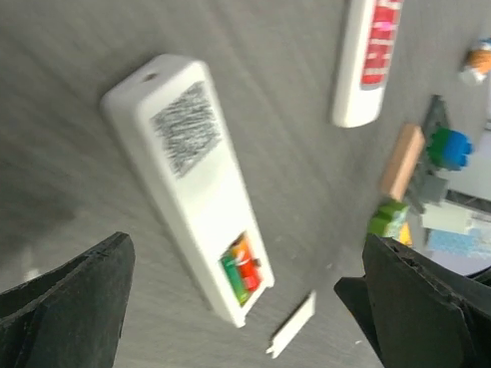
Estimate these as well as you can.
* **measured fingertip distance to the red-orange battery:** 7 cm.
